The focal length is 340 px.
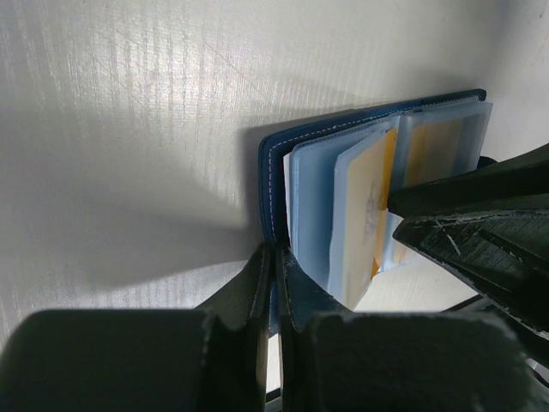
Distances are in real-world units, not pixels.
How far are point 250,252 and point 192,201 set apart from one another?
38mm

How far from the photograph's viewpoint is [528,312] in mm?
146

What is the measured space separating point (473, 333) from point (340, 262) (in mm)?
118

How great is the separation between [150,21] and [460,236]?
0.470 feet

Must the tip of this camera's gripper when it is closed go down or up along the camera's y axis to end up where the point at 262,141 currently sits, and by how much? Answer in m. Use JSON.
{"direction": "up", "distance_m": 0.043}

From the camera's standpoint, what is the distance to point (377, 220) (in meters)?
0.17

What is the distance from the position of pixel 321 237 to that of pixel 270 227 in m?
0.02

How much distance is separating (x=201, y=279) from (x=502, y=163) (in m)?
0.16

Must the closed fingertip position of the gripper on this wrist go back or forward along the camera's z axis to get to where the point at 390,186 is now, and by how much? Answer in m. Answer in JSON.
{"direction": "forward", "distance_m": 0.021}

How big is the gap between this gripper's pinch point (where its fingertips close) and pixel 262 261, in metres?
0.03

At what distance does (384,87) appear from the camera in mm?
148

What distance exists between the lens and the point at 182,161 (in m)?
0.11

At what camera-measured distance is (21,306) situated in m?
0.10

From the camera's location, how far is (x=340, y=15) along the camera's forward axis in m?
0.12

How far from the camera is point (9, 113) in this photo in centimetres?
8.1

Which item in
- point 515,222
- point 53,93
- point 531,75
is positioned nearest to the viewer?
point 53,93

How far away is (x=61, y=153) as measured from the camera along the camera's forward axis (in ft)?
0.30

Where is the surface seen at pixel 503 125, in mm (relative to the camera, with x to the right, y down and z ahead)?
(151, -57, 221)

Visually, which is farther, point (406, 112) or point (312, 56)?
point (406, 112)

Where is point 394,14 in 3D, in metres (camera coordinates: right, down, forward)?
(0.047, -0.080, 0.135)

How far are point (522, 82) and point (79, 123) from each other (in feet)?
0.81

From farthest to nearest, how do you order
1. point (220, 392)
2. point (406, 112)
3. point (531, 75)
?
point (531, 75) > point (406, 112) > point (220, 392)

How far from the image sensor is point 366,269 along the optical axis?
0.18m

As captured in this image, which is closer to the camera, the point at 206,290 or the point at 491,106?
the point at 206,290

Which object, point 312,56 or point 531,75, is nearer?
point 312,56

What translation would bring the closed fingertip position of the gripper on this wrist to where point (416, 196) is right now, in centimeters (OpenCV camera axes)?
(7.3, -2.4, 2.1)

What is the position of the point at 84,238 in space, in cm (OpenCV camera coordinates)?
(-6.0, 0.8, 10.3)
